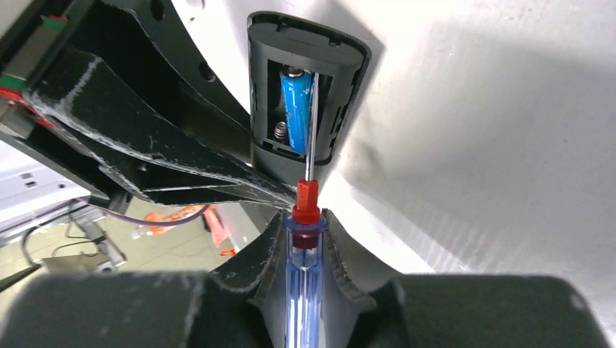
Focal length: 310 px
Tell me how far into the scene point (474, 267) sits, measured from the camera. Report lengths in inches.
4.2 inches

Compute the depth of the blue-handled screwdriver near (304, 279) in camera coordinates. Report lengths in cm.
11.9 centimetres

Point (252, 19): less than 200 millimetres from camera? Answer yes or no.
Yes

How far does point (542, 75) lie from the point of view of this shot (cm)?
6.4 centimetres

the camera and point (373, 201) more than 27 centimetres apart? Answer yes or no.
No

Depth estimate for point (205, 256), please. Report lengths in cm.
288.1 centimetres

